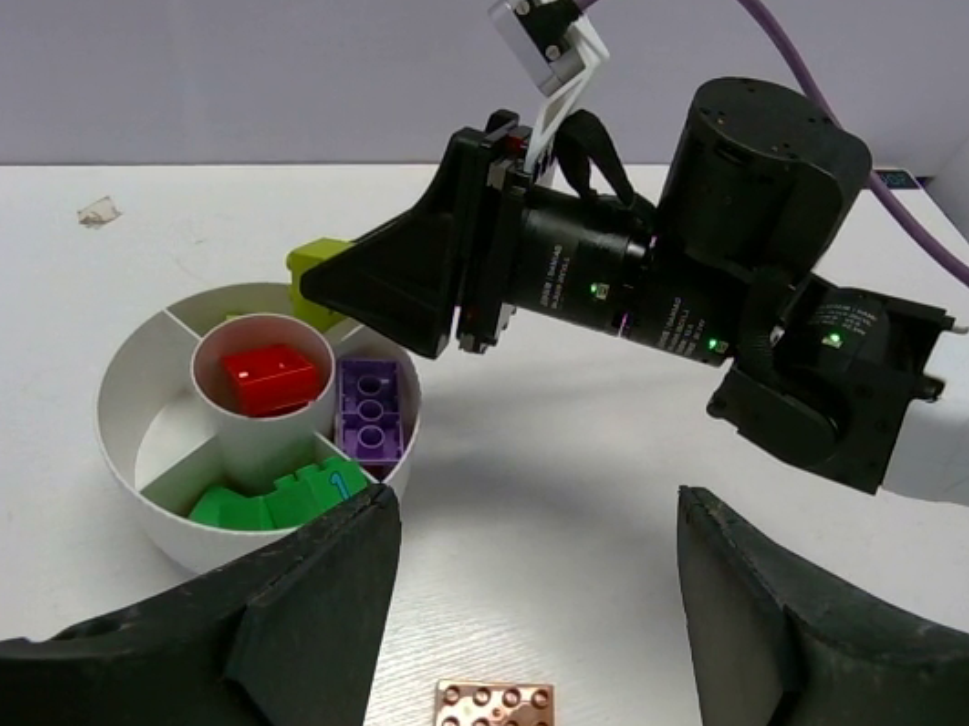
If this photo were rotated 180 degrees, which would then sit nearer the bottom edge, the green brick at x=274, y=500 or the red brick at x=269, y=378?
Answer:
The red brick.
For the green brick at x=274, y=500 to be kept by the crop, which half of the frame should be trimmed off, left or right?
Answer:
Right.
